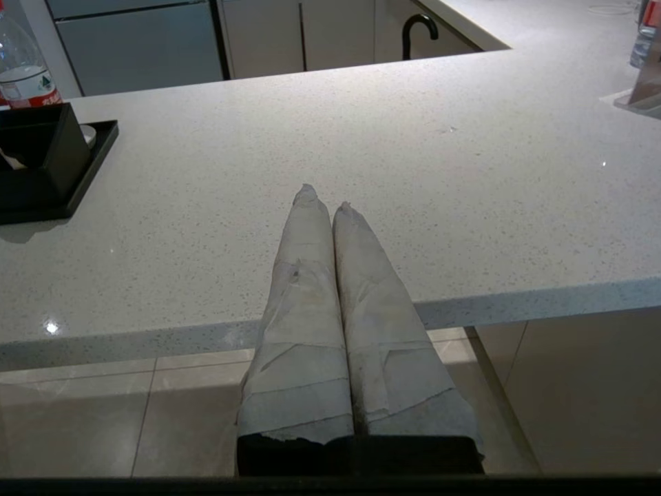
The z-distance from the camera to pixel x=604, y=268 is 417 millimetres.
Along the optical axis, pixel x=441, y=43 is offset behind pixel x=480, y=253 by 716 millimetres.
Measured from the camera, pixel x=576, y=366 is 899 millimetres away.
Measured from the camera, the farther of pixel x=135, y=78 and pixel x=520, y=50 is pixel x=135, y=78.
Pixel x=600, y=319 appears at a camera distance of 815 millimetres.
